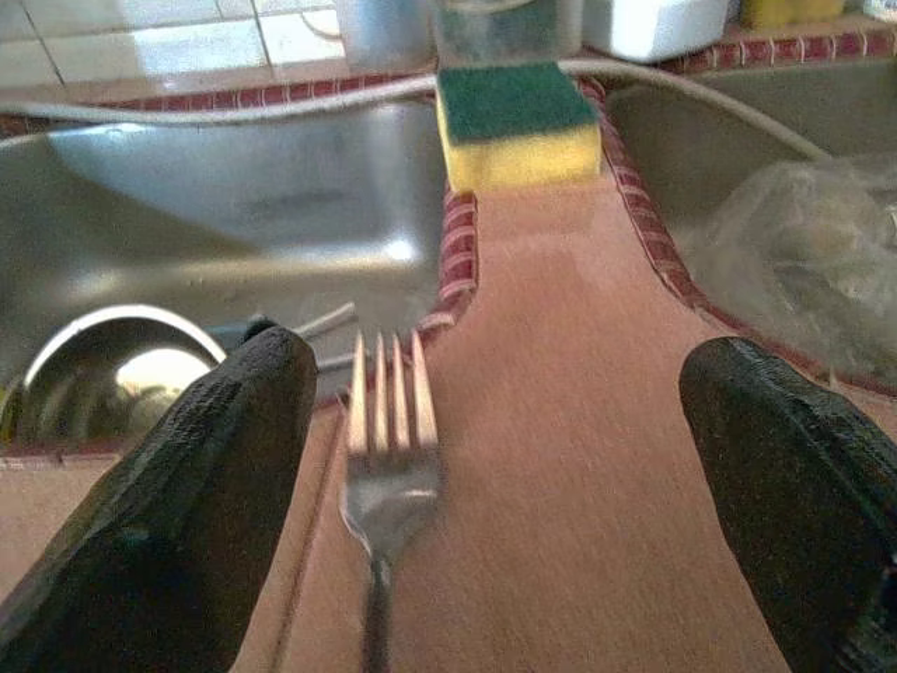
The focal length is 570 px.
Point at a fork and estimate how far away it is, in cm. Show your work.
Position in the image: (390, 491)
Edge pixels: (343, 497), (435, 505)
Size in the image = √((435 - 343)² + (505 - 497)²) = 92 px
Real size ≈ 2.3 cm
Distance = focal length × real size / size in the image = 570 × 2.3 / 92 = 14.2 cm
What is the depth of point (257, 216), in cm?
46.3
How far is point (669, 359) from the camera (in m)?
0.16
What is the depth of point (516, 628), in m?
0.11
